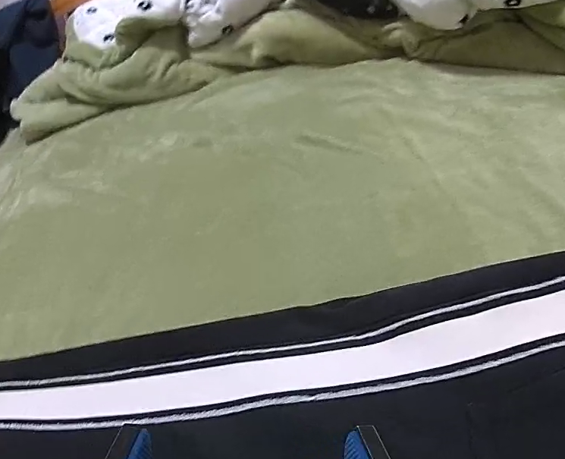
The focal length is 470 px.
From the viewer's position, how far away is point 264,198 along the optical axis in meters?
0.46

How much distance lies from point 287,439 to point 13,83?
1063 mm

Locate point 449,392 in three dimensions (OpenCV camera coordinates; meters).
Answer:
(0.096, 0.088, 0.241)

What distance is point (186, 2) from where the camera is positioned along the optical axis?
0.72 metres

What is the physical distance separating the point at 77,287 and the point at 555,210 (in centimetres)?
45.0

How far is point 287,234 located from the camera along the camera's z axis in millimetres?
409

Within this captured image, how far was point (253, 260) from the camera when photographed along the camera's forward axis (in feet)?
1.29

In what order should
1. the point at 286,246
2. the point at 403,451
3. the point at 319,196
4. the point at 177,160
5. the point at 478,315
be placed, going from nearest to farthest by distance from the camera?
the point at 403,451
the point at 478,315
the point at 286,246
the point at 319,196
the point at 177,160

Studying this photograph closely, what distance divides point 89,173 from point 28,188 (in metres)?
0.13

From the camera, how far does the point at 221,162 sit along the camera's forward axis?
1.778 ft

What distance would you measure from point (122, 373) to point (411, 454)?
0.21 meters

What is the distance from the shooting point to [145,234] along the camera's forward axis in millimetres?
466

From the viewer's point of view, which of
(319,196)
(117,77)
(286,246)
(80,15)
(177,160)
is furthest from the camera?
(80,15)

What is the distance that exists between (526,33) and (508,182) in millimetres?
351

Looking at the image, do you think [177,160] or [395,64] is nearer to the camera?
[177,160]

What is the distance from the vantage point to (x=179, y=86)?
77.7cm

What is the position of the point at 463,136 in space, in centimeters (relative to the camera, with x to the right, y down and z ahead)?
(19.5, -10.6, 47.7)

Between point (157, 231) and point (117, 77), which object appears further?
point (117, 77)

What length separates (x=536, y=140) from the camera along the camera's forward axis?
0.45 m

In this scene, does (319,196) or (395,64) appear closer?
(319,196)

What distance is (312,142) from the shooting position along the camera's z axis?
52.8cm

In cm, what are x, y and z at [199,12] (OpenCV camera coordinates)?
(-12.9, -36.9, 71.8)

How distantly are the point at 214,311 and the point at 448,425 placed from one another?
198 mm
